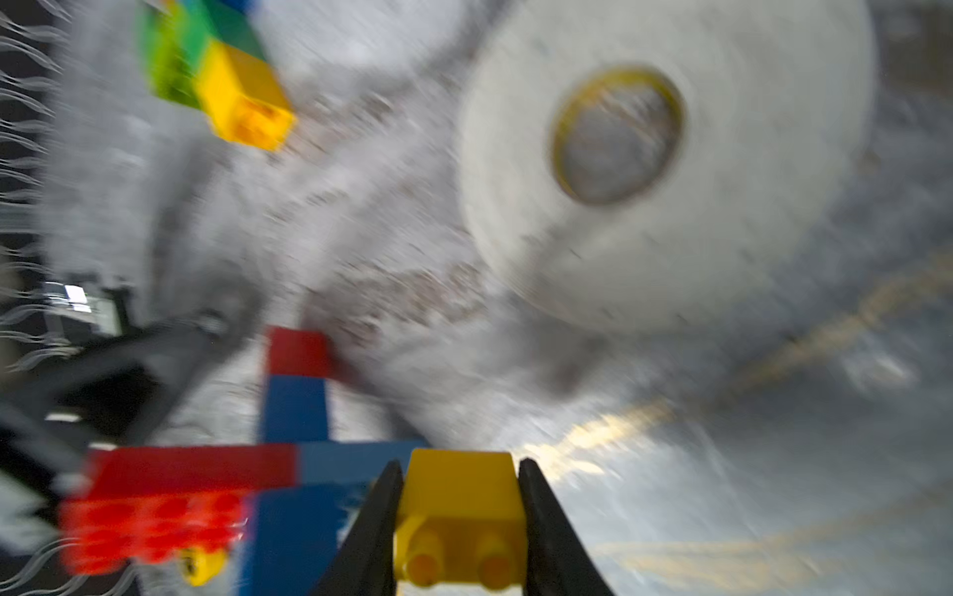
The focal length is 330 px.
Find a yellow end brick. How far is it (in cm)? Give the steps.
Position in the image: (239, 92)
Edges: (226, 139), (261, 60)
Span in the image = √((261 − 226)² + (139 − 60)²) = 86 px
True span ≈ 5.1 cm
Distance from the camera = focal length × true span / span in the image = 330 × 5.1 / 86 = 19.6 cm
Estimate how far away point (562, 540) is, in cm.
6.6
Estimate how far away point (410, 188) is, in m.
0.17
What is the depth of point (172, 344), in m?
0.18
